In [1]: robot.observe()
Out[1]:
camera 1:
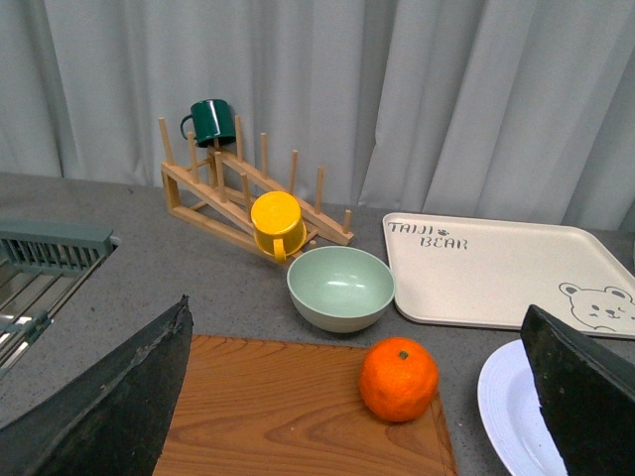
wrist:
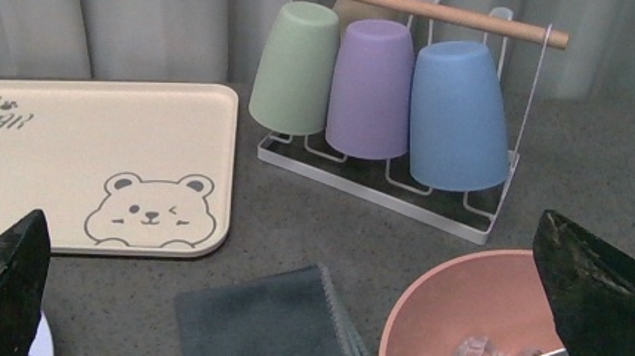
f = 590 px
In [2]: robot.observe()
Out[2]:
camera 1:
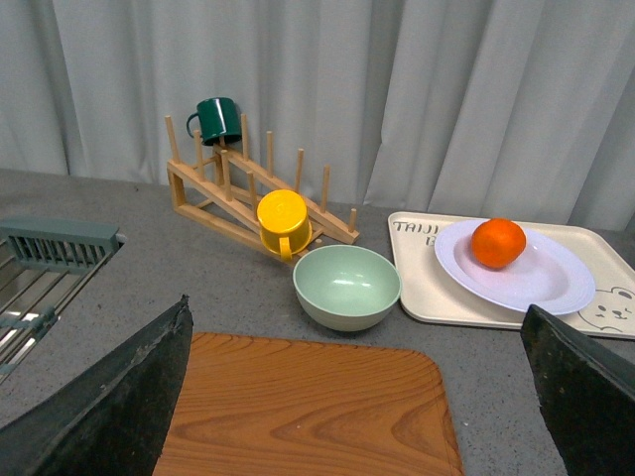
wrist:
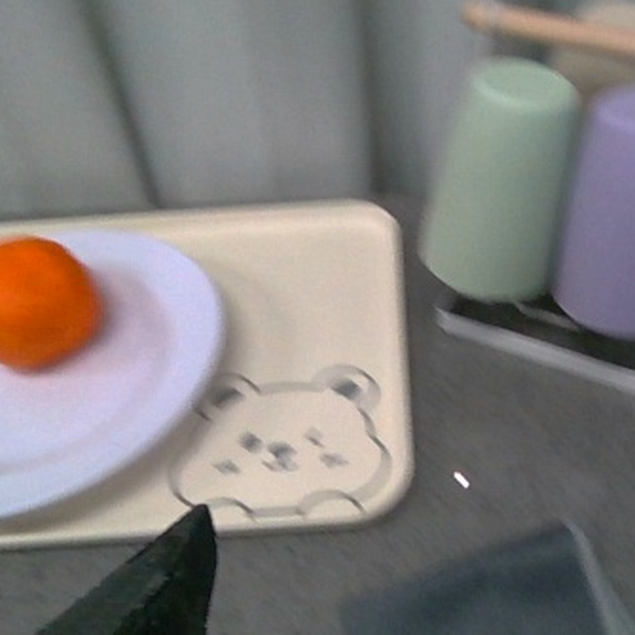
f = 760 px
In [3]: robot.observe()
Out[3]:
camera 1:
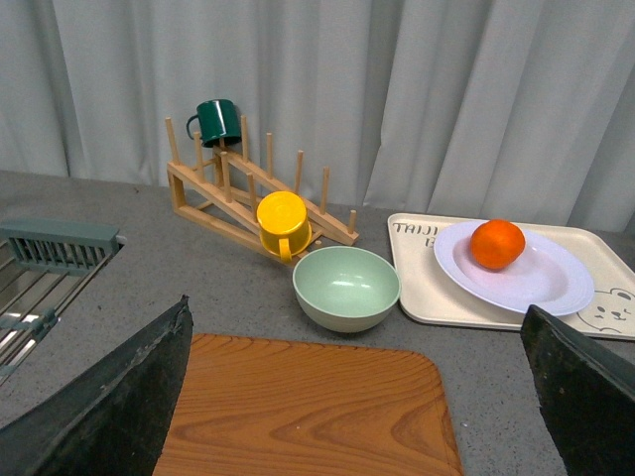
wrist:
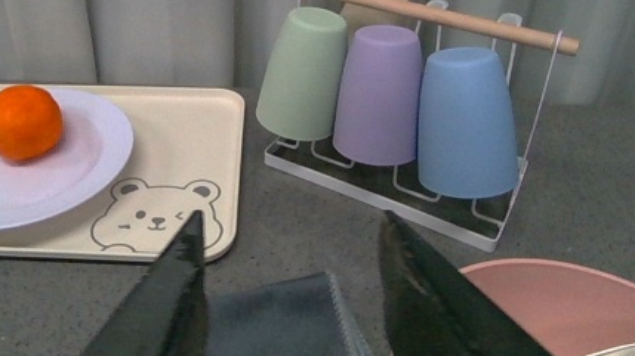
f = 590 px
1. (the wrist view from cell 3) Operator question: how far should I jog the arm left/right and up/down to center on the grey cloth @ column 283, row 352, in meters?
0.027 m right / 0.289 m down
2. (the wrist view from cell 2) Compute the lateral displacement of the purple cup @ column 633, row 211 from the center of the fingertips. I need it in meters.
0.088 m right
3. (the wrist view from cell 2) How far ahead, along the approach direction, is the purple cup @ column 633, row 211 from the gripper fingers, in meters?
0.264 m
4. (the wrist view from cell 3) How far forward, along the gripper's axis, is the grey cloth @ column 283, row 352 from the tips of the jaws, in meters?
0.186 m
